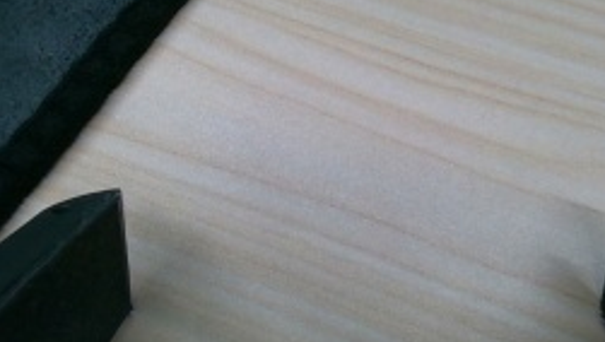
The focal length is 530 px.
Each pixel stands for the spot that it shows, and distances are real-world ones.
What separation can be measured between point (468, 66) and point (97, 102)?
8.7cm

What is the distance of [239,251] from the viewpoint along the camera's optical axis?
0.10 metres

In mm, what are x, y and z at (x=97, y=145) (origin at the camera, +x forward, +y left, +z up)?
(115, 45, 5)

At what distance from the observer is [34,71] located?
11.9cm

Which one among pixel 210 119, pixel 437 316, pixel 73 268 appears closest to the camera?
pixel 73 268

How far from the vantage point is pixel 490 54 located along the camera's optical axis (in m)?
0.13

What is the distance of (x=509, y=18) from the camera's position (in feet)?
0.43

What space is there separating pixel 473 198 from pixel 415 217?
13mm

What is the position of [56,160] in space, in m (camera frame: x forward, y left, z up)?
(0.114, 0.053, 0.002)

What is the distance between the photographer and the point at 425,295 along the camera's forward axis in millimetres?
99

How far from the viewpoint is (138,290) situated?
0.10 meters

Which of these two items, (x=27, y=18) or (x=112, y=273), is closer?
(x=112, y=273)

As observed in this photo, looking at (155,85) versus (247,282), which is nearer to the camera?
(247,282)

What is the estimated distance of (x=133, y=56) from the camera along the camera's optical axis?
0.412ft

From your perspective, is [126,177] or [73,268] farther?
[126,177]

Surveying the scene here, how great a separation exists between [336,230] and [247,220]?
1.8 cm

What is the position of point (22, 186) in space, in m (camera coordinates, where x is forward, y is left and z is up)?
(0.109, 0.058, -0.003)

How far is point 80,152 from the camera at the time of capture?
114 millimetres

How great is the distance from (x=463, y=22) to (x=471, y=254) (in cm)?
6.1

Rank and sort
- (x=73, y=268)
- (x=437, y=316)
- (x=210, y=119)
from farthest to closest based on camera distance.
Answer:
1. (x=210, y=119)
2. (x=437, y=316)
3. (x=73, y=268)

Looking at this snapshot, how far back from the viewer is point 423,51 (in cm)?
12.7

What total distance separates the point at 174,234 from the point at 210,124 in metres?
0.03

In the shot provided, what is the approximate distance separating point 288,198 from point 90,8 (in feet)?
0.23
